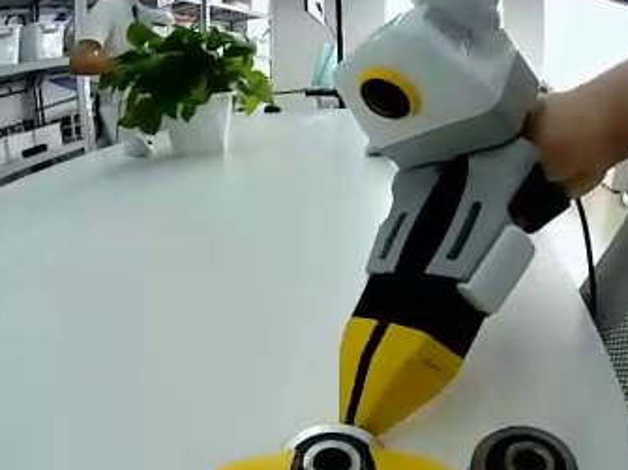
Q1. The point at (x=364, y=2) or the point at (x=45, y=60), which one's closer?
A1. The point at (x=45, y=60)

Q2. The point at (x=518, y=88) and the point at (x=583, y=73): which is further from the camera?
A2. The point at (x=583, y=73)

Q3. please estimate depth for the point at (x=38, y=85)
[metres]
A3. 2.17 m

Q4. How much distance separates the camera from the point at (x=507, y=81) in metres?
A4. 0.13 m

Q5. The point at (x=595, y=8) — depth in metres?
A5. 4.01 m

